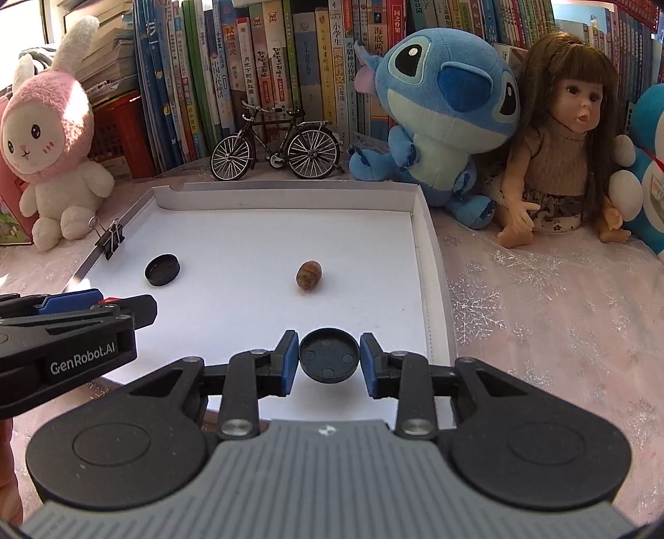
1. What distance separates the black round lid at x=329, y=360 from the brown nut at x=309, y=275?
9.0 cm
2. Under 10 cm from the camera, the pink snowflake cloth at x=560, y=311? (Y/N)
N
3. Find the distance between the black binder clip at x=110, y=243 and the camera.
25.2 cm
4. does the blue plush at x=444, y=112 exceed 52 cm in distance from the camera
(Y/N)
N
5. Hey, which is nearer the camera, the doll at x=569, y=145 or the black round lid at x=329, y=360?
the black round lid
6. What distance is there between the blue plush at x=444, y=112 and the pink snowflake cloth at x=560, y=311?
19.5 cm
7. The brown nut at x=309, y=275: more than 10 cm from the lens or not? (Y/N)
Y
